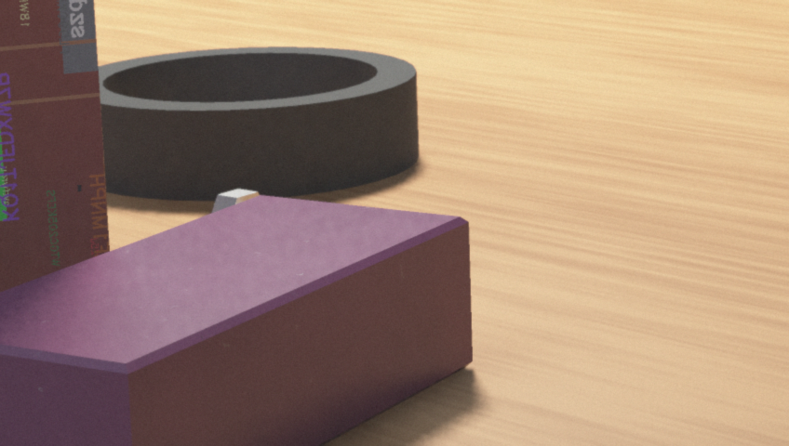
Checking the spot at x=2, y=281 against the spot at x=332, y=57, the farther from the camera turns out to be the spot at x=332, y=57.
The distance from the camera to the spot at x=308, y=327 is 16.9 inches.
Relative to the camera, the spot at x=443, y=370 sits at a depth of 18.7 inches.
